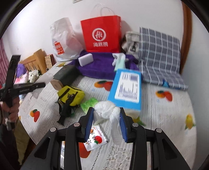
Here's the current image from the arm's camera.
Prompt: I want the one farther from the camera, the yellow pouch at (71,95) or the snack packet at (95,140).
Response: yellow pouch

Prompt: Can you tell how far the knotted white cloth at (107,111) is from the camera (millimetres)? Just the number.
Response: 112

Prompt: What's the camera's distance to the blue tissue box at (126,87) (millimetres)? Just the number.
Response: 224

